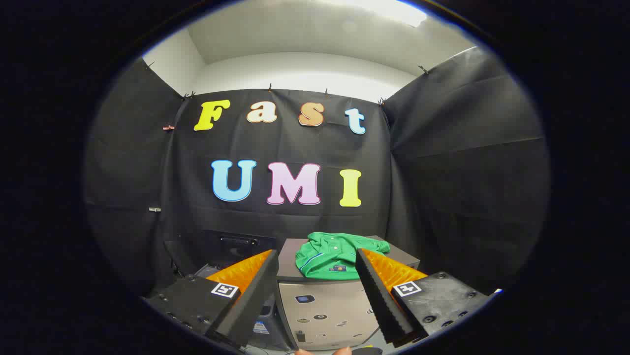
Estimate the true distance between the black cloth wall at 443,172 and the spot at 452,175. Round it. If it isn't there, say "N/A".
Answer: 0.07 m
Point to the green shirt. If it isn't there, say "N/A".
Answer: 332,256
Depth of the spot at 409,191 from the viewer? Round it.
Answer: 1.01 m
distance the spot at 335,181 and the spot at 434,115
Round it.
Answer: 0.87 m
